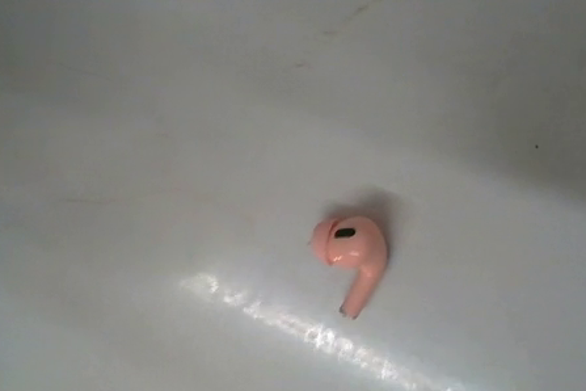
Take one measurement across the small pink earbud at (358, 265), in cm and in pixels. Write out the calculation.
True span ~ 2.5 cm
Edges: (337, 219), (371, 294)
Apparent span = sqrt((371 - 337)**2 + (294 - 219)**2) = 82 px
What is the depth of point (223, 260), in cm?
17.5
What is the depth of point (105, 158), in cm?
18.0
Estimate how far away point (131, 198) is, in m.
0.181
